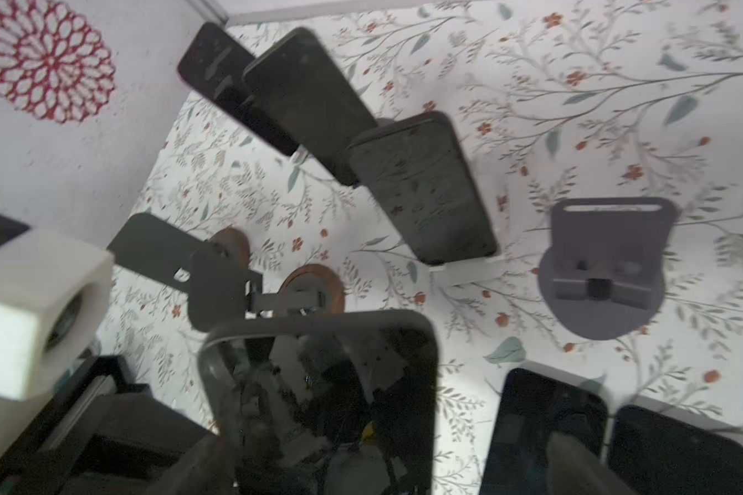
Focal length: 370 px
Q: The empty grey phone stand at column 605, row 262 — how far ahead of the fingertips along the approach axis? Measure in cm. No need to be exact. Don't use digits.
A: fourteen centimetres
Q: Operator check: the empty grey phone stand at column 605, row 262 left or right of TCP?
A: right
